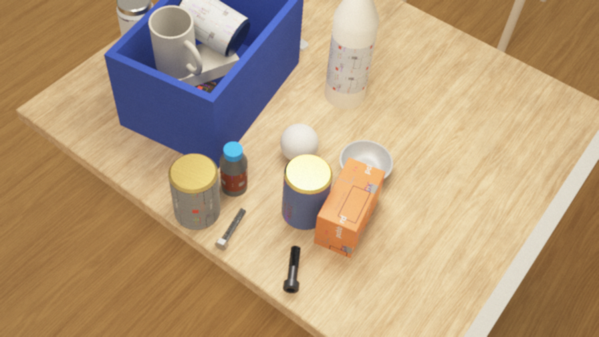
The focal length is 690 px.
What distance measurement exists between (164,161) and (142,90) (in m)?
0.135

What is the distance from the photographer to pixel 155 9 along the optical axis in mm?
1146

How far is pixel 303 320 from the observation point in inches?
39.77

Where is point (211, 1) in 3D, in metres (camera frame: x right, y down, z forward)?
(-0.145, -0.276, 1.130)

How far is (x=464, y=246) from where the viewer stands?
3.611 ft

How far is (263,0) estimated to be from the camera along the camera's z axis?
123.7 centimetres

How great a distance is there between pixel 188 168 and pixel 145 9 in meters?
0.385

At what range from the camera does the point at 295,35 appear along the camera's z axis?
1246 mm

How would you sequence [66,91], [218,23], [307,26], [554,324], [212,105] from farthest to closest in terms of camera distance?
1. [554,324]
2. [307,26]
3. [66,91]
4. [218,23]
5. [212,105]

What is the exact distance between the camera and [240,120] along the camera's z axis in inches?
45.92

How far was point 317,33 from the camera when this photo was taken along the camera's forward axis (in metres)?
1.383

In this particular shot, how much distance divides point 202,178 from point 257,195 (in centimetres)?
14.5

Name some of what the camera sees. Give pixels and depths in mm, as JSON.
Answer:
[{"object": "mug", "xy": [176, 48], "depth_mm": 1078}, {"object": "ball", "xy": [299, 141], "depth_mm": 1135}, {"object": "bottle", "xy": [233, 170], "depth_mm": 1077}, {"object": "can", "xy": [305, 190], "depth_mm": 1015}]

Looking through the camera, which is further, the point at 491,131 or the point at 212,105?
the point at 491,131

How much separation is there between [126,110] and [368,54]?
42.4 centimetres

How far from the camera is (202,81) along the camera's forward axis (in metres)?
1.171

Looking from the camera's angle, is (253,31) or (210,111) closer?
(210,111)

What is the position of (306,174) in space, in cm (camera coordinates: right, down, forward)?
(1.1, 0.9, 103.2)
